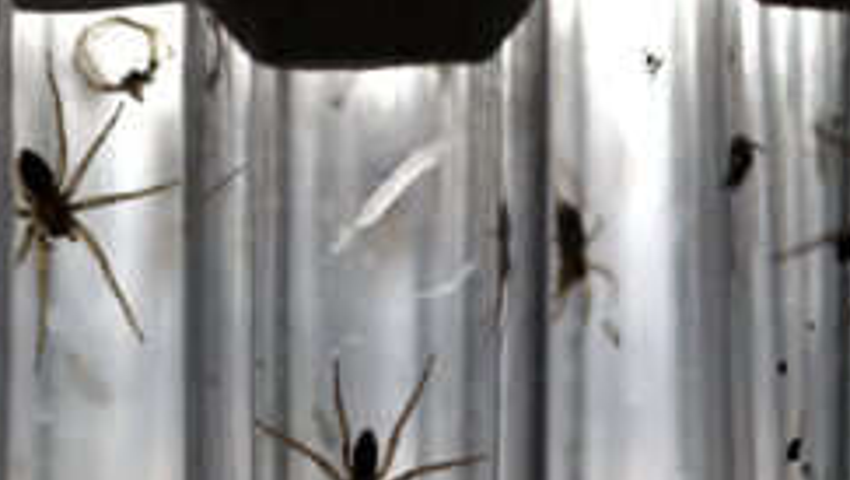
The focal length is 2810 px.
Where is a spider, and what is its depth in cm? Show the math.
Position in the image: (64, 211)
Opposite edges: (40, 369), (54, 61)
Apparent size = √((54 − 40)² + (369 − 61)²) = 308 px
True size ≈ 1.9 cm
Depth = focal length × true size / apparent size = 2810 × 1.9 / 308 = 17.3 cm
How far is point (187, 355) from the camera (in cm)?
17.0
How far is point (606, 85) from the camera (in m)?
0.18
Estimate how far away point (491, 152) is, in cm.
17.2
